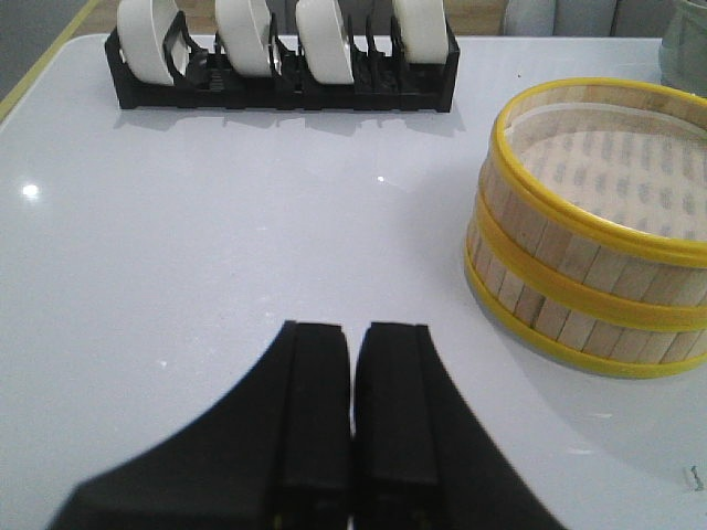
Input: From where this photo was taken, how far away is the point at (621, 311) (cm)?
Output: 36
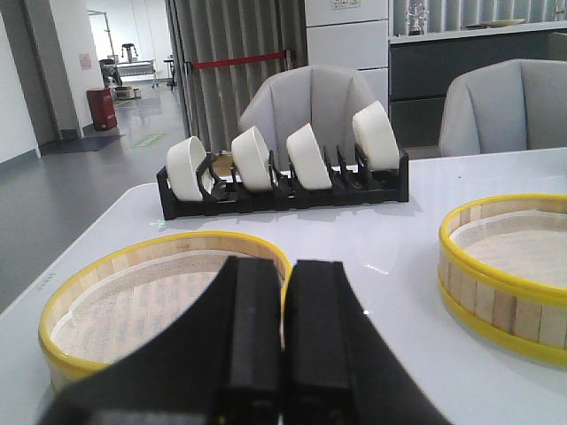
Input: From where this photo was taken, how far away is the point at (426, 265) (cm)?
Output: 52
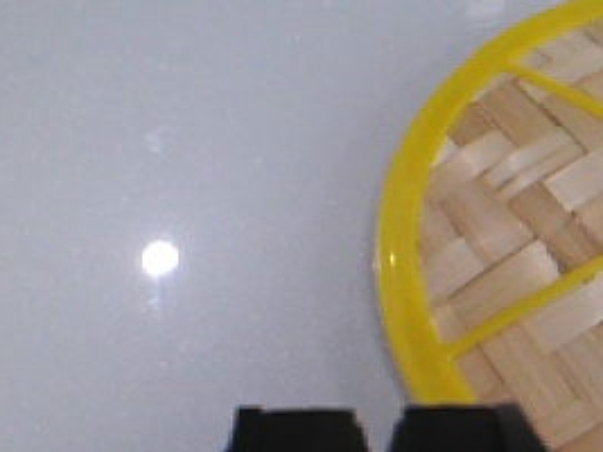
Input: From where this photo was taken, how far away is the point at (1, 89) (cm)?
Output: 45
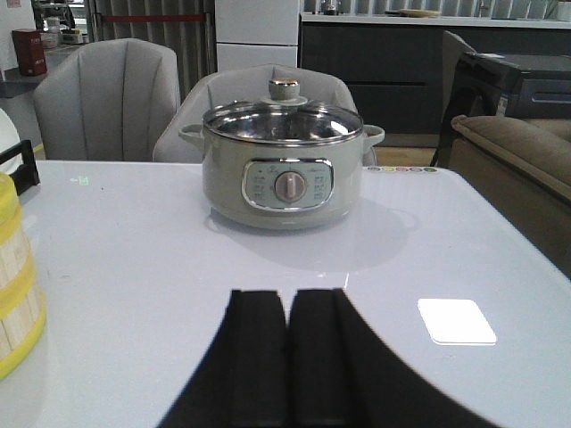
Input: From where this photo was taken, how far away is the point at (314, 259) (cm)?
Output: 57
